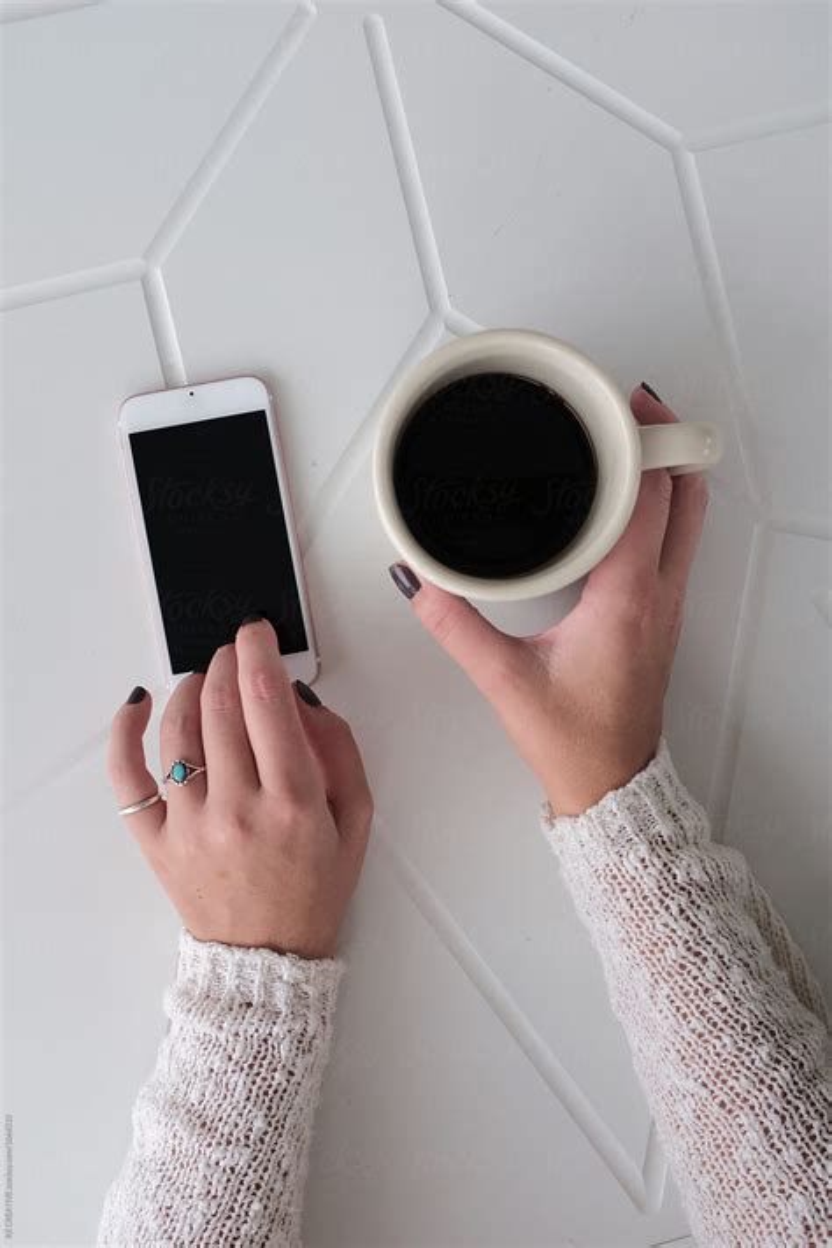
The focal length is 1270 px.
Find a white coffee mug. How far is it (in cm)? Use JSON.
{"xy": [599, 425], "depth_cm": 48.4}
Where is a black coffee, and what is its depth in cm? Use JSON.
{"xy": [494, 474], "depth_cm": 50.3}
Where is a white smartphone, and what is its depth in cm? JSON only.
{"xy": [215, 522], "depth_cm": 57.0}
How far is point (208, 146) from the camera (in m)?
0.575
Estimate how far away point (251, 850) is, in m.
0.531
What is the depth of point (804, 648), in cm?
57.9
